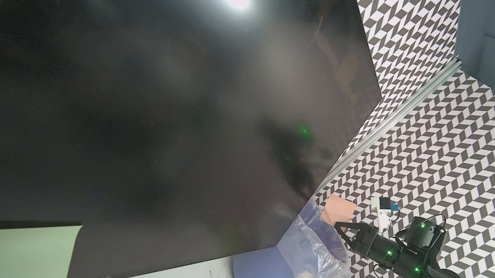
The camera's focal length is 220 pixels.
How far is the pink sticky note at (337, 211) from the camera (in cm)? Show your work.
Actual size ~ 6.2 cm
Edge pixels: (325, 206), (351, 218)
Size in the image = sqrt((351 - 325)**2 + (218 - 206)**2) = 29 px
Distance from the camera = focal length * actual size / size in the image = 220 * 6.2 / 29 = 47.0 cm
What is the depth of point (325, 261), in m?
0.48
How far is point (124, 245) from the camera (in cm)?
20.7
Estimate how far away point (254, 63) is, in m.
0.19
